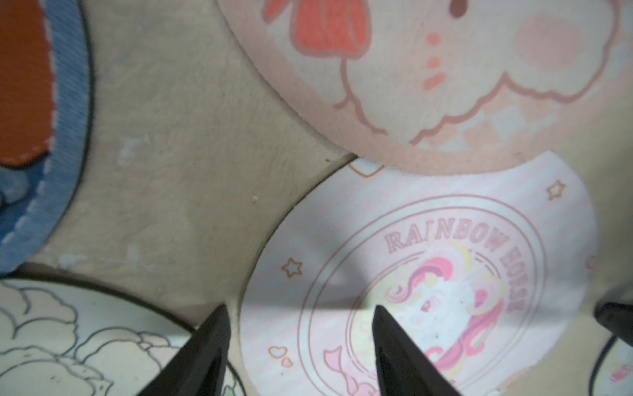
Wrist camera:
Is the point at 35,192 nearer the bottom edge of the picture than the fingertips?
no
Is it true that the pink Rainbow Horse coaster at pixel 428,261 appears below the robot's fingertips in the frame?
no
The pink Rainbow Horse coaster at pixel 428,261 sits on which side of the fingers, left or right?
right
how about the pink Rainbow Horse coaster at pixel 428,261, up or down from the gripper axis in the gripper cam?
up
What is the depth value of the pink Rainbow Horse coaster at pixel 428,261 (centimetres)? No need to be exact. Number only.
10
